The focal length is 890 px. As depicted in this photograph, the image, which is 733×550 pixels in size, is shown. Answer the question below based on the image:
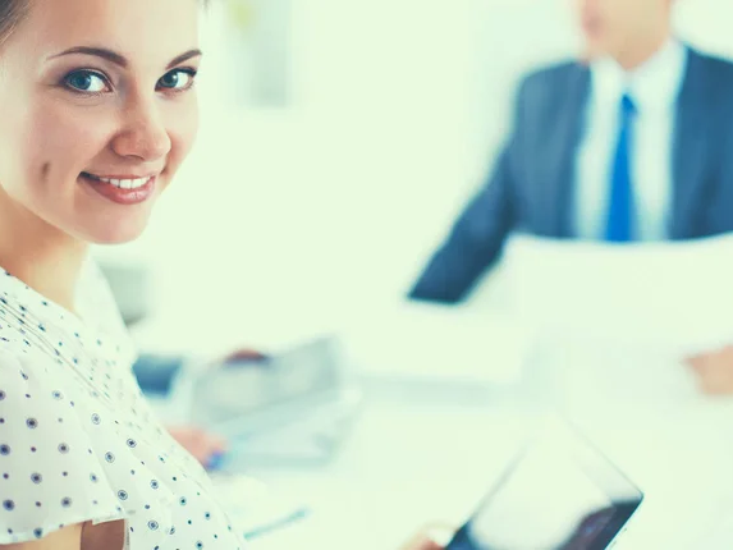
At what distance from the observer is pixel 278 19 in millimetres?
1647

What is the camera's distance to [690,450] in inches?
40.0

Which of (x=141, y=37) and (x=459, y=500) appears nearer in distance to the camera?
(x=141, y=37)

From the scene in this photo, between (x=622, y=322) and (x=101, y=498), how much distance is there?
840 mm

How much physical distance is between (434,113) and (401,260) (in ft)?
0.85

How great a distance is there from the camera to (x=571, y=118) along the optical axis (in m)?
1.27

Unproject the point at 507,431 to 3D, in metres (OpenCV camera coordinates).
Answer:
(0.17, 0.19, 1.09)

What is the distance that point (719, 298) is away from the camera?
1.15 metres

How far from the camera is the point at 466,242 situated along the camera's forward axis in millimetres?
1414

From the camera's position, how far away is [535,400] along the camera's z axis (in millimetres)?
1157

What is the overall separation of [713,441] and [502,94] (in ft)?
1.91

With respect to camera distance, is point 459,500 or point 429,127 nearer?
point 459,500

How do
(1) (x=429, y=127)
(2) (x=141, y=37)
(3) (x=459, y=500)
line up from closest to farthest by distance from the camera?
(2) (x=141, y=37), (3) (x=459, y=500), (1) (x=429, y=127)

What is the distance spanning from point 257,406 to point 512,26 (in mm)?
654

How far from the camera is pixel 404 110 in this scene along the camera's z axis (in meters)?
1.44

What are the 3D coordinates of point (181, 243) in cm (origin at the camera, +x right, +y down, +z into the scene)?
(-40, -7, 193)

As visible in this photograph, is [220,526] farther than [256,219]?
No

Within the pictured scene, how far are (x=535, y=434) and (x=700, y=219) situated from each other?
38cm

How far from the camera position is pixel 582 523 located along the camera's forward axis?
2.46ft

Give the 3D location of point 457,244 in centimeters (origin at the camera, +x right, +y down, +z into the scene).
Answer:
(15, -5, 142)

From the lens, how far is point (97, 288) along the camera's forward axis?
93cm

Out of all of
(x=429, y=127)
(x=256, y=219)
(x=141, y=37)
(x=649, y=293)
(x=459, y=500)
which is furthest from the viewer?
(x=256, y=219)

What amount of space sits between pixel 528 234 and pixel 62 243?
0.79 metres
